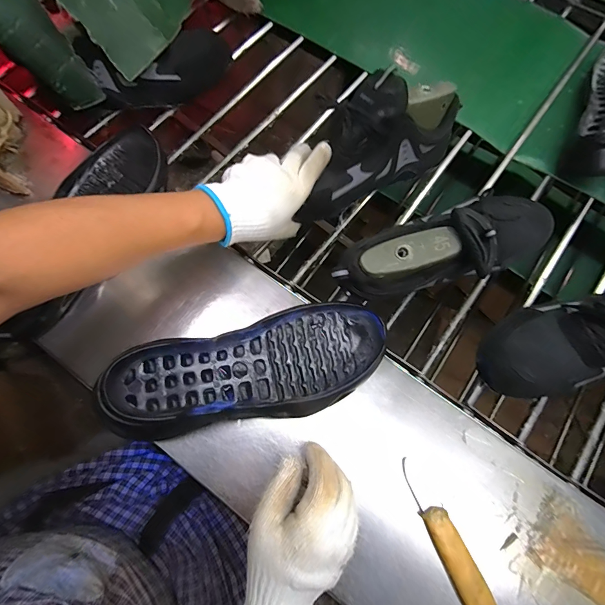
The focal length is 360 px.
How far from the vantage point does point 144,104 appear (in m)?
0.581

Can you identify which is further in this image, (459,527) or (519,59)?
(519,59)

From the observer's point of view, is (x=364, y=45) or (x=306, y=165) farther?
(x=364, y=45)

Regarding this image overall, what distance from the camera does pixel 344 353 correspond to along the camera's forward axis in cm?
42.3

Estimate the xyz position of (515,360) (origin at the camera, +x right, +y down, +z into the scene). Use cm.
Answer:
(24.5, 6.7, 41.2)

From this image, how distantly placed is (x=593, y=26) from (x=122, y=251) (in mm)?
926

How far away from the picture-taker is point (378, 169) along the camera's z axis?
0.481 m

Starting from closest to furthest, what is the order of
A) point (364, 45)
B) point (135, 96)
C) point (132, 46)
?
point (132, 46) < point (135, 96) < point (364, 45)

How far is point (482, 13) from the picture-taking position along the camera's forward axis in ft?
2.265

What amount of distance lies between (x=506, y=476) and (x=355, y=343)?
0.727 feet

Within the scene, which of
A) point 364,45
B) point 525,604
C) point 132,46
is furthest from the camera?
point 364,45

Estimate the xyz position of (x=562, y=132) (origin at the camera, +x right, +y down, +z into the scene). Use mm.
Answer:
(439, -287, 604)

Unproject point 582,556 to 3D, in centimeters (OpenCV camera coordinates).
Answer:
(29.2, 26.5, 37.3)

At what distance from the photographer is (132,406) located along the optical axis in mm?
389

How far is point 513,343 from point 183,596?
523mm

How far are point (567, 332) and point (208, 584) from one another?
0.548 metres

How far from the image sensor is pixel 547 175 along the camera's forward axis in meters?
0.576

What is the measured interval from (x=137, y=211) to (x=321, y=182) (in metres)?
0.233

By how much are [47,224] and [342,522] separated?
35.7 centimetres

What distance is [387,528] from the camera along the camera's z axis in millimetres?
376

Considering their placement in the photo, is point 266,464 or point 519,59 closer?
point 266,464

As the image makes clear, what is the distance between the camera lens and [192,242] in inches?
15.24

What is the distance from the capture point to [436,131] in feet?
1.607
